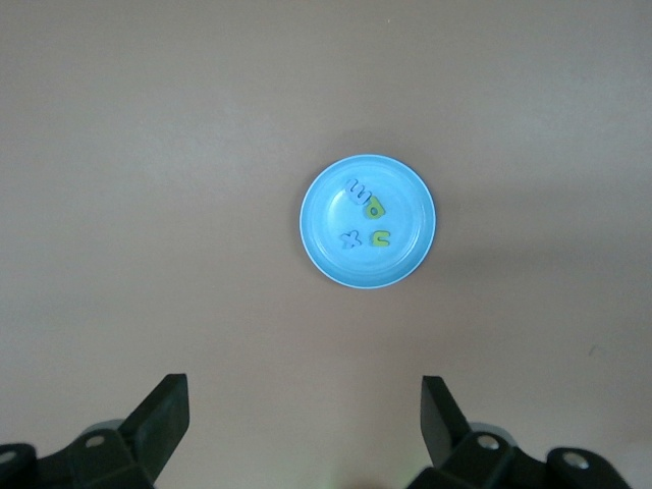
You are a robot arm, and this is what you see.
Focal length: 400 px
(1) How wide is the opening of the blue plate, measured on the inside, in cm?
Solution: 18.8
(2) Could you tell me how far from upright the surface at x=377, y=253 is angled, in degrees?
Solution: 89
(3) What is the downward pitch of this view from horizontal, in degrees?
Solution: 79
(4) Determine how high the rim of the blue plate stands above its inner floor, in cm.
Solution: 2.1
